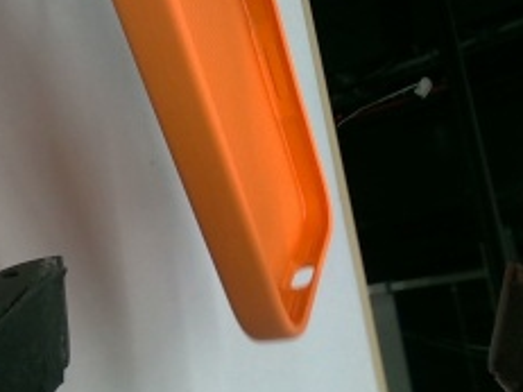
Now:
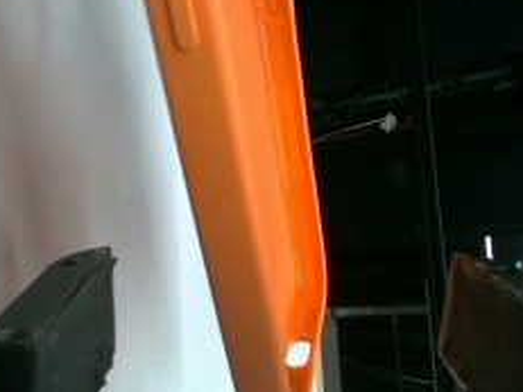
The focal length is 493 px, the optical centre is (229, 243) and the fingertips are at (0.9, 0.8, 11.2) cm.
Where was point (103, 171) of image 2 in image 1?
[120, 139]
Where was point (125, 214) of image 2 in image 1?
[147, 179]
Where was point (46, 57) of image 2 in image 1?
[49, 34]
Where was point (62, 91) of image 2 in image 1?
[69, 65]
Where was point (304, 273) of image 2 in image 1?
[308, 207]
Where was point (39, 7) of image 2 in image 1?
out of view
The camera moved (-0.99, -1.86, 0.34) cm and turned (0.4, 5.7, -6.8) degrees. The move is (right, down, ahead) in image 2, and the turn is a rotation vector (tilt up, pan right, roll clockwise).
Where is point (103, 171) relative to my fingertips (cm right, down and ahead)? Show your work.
In image 1: (120, 139)
Lens distortion: small
Corrected for the turn = (120, 139) rotated by (-0.4, -5.7, 6.8) degrees = (81, 124)
Shift in y = 124 − 171 = -47 px
Pixels from centre = 124 − 243 = -119 px
Depth = (focal length × move down − pixels from centre × move ahead) ÷ shift = (493 × (-1.86) − (-119) × 0.34) ÷ (-47) = (-916.98 − (-40.46)) ÷ (-47) = -876.52 ÷ (-47) = 18.6 cm
Right of the camera = (x − centre x) × depth ÷ focal length = (103 − 229) × 18.6 ÷ 493 = -4.8 cm
Down from the camera = (y − centre y) × depth ÷ focal length = (171 − 243) × 18.6 ÷ 493 = -2.7 cm
From the fingertips = (right, down, depth) − fingertips = (-4.8, -2.7, 18.6) − (0.9, 0.8, 11.2) = (-5.7, -3.5, 7.4) cm
Between the fingers? no
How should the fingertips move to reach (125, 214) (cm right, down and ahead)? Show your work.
In image 1: (147, 179)
Lens distortion: small
Corrected for the turn = (147, 179) rotated by (-0.4, -5.7, 6.8) degrees = (104, 169)
Shift in y = 169 − 214 = -45 px
Pixels from centre = 169 − 243 = -74 px
Depth = (focal length × move down − pixels from centre × move ahead) ÷ shift = (493 × (-1.86) − (-74) × 0.34) ÷ (-45) = (-916.98 − (-25.16)) ÷ (-45) = -891.82 ÷ (-45) = 19.8 cm
Right of the camera = (x − centre x) × depth ÷ focal length = (125 − 229) × 19.8 ÷ 493 = -4.2 cm
Down from the camera = (y − centre y) × depth ÷ focal length = (214 − 243) × 19.8 ÷ 493 = -1.2 cm
From the fingertips = (right, down, depth) − fingertips = (-4.2, -1.2, 19.8) − (0.9, 0.8, 11.2) = (-5.1, -2.0, 8.6) cm
Between the fingers? no
